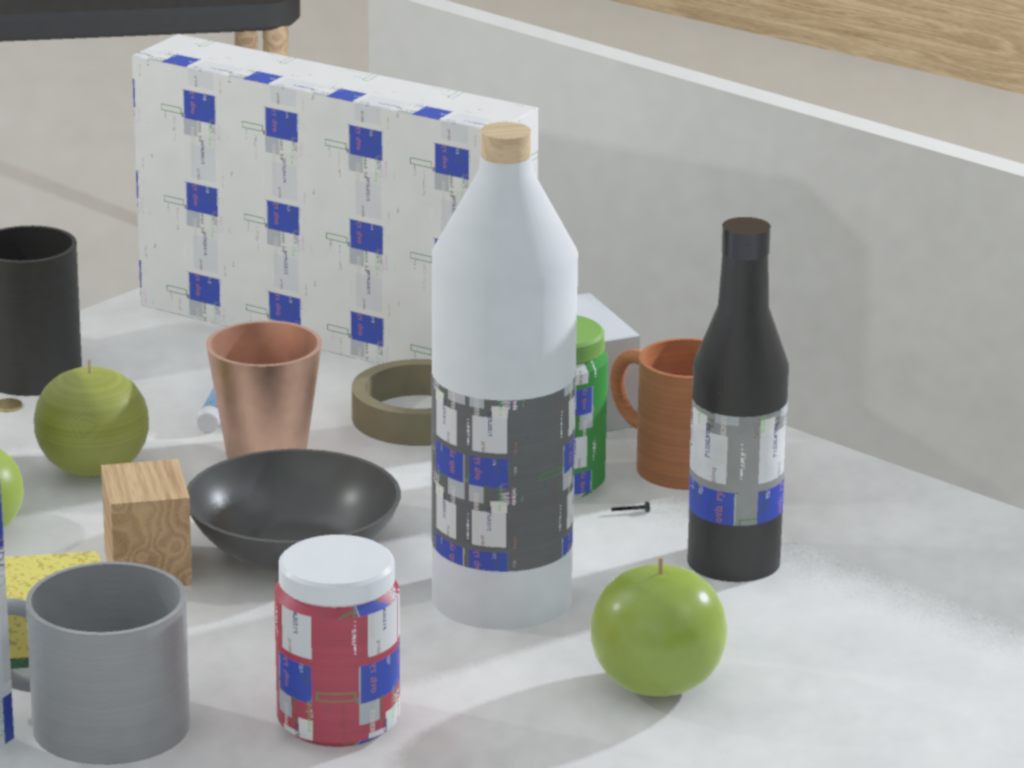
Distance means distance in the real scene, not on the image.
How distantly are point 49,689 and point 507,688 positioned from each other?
10.95 inches

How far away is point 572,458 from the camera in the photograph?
7.235 ft

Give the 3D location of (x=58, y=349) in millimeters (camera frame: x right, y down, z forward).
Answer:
(-319, -24, 2526)

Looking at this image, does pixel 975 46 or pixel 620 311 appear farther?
pixel 975 46

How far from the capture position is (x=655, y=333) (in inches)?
107.96

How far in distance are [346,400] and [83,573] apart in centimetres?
45.7

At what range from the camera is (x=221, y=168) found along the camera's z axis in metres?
2.60

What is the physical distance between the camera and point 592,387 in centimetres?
235.4

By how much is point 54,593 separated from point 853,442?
75.6 cm

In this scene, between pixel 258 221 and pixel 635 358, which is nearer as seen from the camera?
pixel 635 358

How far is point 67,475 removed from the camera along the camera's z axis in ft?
7.92

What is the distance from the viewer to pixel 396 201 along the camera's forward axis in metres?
2.53

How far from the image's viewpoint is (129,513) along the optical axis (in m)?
2.24

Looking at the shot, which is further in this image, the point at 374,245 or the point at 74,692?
the point at 374,245

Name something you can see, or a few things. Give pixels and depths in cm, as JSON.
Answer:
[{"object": "bottle", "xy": [503, 397], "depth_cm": 215.2}, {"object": "bowl", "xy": [289, 501], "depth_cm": 235.3}]

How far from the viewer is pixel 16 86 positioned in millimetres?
5023

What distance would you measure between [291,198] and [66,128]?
2344 mm

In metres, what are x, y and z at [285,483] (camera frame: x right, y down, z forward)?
(-0.149, 0.065, 2.357)
